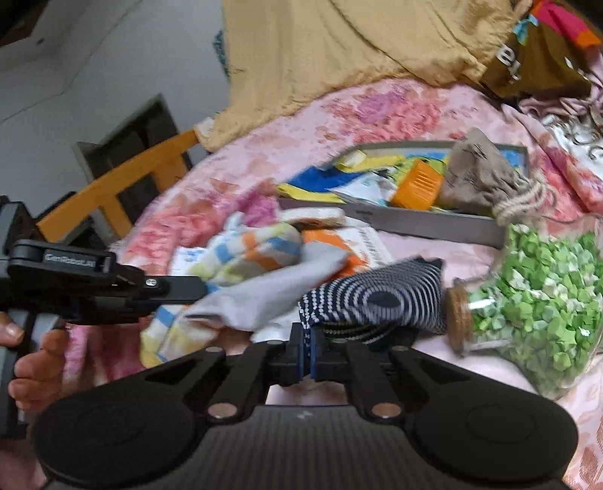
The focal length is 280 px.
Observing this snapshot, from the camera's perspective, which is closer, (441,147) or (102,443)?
(102,443)

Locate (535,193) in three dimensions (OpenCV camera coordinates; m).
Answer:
(0.196, -0.059, 0.172)

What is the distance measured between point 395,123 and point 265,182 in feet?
1.267

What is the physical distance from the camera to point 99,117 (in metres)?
1.536

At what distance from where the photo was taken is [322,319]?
14.1 cm

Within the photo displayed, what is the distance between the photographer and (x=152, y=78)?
4.157 feet

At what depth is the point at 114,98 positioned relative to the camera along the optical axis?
140.7 centimetres

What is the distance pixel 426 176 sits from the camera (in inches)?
12.44

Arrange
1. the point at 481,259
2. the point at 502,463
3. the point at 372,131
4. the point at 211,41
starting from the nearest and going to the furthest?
the point at 502,463
the point at 481,259
the point at 372,131
the point at 211,41

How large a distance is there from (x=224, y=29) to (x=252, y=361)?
4.811 ft

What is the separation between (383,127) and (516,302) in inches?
23.36

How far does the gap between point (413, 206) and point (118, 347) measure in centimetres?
35.0

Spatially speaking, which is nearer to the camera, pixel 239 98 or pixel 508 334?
pixel 508 334

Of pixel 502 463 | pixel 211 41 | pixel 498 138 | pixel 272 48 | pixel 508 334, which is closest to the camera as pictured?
pixel 502 463

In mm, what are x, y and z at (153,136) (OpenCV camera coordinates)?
(-1039, -863, 1572)

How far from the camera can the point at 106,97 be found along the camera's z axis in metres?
1.406

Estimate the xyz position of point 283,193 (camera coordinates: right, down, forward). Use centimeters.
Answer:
(-3.3, -10.8, 42.4)

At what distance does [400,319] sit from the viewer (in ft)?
0.471

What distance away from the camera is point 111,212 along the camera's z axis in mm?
522

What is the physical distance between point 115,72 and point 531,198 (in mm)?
2252

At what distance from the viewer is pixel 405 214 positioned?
0.917ft

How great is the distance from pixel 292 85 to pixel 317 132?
0.299m

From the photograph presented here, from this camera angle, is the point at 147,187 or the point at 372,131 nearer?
the point at 372,131
